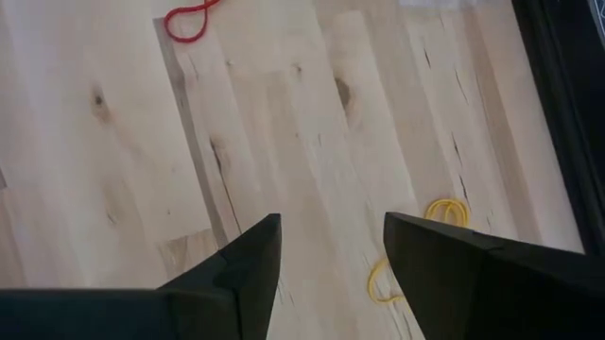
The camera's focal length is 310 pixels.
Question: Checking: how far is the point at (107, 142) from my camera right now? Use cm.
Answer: Approx. 21.6 cm

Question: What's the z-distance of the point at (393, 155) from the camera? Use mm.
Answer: Approx. 275 mm

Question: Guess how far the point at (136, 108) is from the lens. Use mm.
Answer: Approx. 223 mm

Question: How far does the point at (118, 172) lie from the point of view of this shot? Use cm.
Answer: Approx. 21.6 cm

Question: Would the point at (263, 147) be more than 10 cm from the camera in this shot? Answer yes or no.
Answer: Yes

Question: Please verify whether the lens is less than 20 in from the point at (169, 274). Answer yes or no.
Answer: Yes

